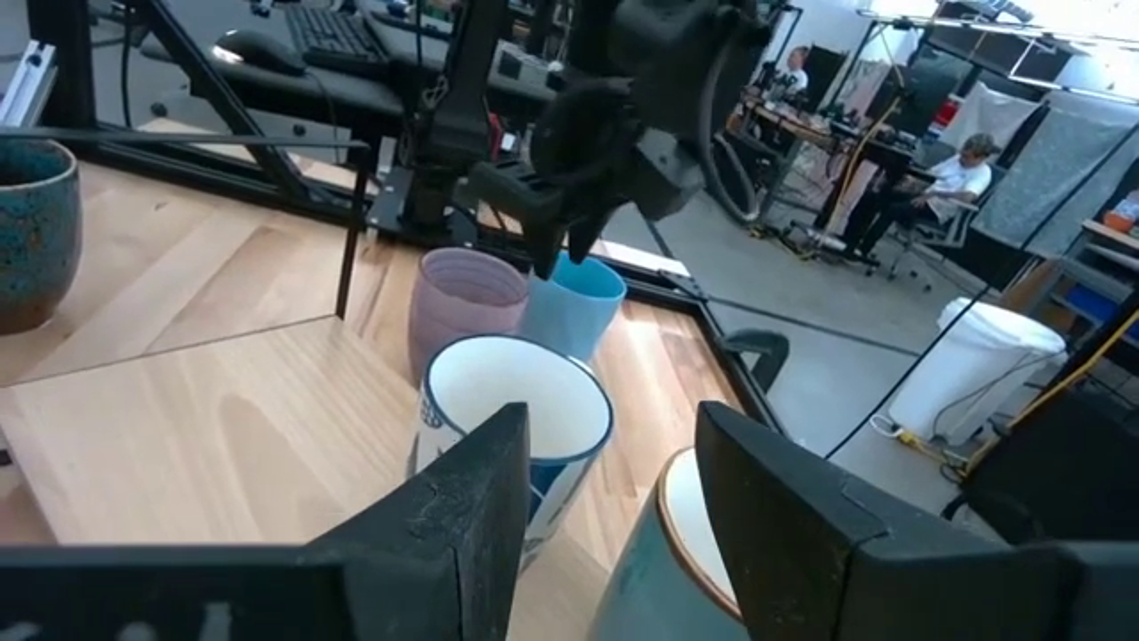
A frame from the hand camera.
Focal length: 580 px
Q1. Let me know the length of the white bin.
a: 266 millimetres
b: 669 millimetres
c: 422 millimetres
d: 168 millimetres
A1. b

